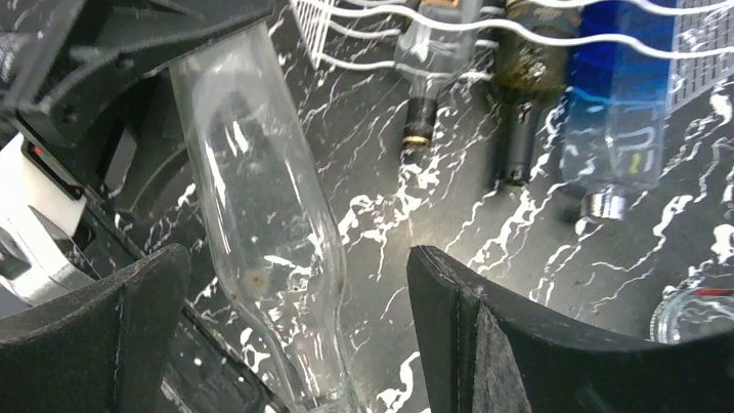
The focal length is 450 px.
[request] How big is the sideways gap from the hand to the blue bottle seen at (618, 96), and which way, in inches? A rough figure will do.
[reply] 11 inches right
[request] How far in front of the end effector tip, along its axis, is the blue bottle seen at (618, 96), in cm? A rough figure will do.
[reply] 24 centimetres
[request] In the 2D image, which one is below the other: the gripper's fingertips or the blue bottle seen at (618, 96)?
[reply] the gripper's fingertips
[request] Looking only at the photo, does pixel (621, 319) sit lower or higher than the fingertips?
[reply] lower
